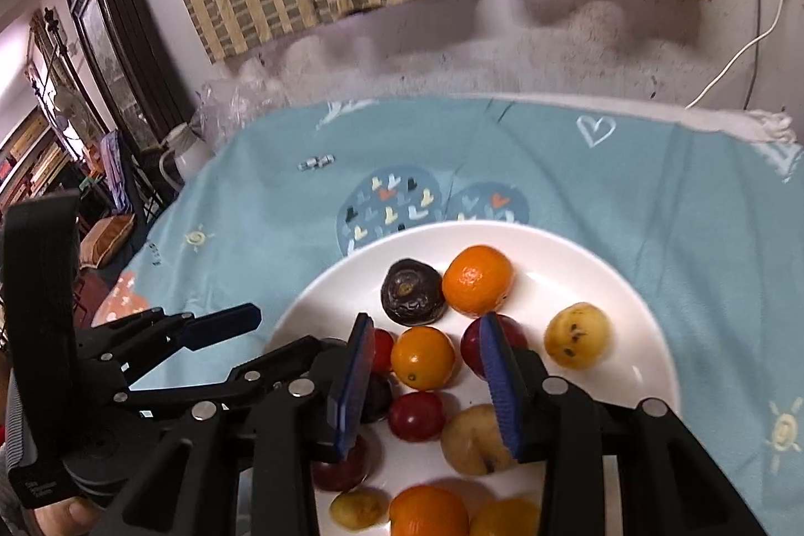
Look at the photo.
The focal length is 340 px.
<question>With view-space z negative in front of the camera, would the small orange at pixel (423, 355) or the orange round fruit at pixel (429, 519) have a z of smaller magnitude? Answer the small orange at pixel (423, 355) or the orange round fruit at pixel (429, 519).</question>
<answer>the orange round fruit</answer>
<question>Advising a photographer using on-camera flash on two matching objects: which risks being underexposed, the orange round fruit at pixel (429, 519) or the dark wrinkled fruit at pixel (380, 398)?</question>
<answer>the dark wrinkled fruit</answer>
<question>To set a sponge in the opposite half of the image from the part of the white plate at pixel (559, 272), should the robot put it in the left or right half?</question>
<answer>left</answer>
